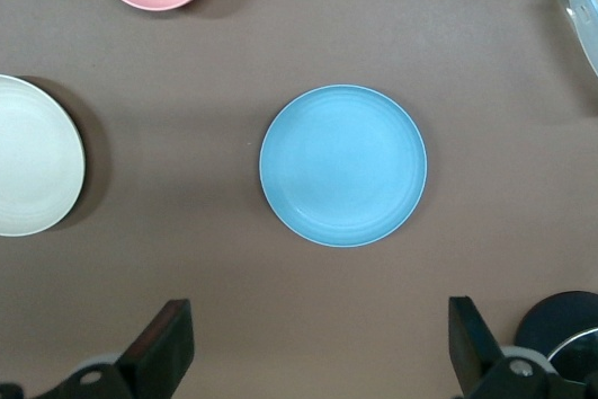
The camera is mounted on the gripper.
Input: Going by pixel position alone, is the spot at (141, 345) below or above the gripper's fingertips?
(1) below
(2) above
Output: 1
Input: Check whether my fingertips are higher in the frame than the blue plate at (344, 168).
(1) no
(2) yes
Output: 1
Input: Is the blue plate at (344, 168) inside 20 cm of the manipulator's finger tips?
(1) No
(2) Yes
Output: 1
